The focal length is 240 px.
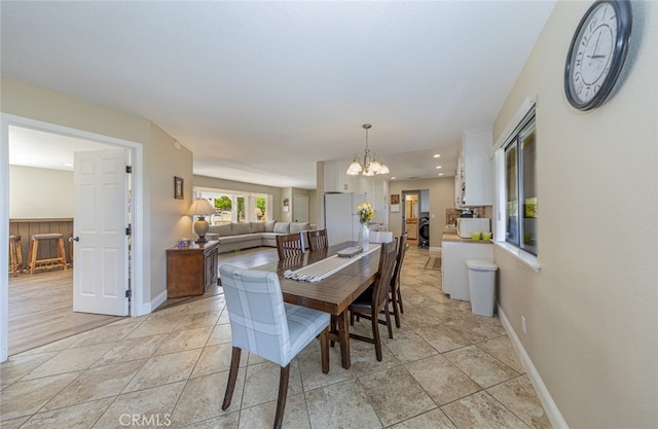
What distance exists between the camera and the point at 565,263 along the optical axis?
1.27m

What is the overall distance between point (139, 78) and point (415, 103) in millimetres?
2573

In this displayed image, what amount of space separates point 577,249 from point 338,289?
1.27 meters

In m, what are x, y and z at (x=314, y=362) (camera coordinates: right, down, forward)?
(-0.12, 1.21, 1.96)

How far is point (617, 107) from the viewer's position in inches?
35.9

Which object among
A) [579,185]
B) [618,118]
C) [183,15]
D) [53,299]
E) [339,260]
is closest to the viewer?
[618,118]

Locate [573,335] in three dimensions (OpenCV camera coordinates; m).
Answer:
(1.23, 0.61, 1.20)

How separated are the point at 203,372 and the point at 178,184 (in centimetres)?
288

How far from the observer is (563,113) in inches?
50.8

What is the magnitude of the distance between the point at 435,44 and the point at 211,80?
5.88 feet

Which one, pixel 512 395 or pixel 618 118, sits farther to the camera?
pixel 512 395

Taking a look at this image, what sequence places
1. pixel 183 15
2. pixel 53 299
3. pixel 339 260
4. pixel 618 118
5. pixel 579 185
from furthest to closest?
1. pixel 53 299
2. pixel 339 260
3. pixel 183 15
4. pixel 579 185
5. pixel 618 118

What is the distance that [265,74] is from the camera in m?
1.98

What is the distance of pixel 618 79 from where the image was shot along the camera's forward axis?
89 centimetres

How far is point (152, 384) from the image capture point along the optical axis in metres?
1.72

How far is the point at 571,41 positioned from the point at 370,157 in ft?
11.9

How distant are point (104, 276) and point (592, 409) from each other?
4322 millimetres

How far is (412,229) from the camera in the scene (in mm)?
8836

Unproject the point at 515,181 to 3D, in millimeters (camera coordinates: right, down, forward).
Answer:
(1923, -339, 2469)

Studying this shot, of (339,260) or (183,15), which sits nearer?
(183,15)

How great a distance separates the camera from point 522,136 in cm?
224

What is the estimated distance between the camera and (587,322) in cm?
108
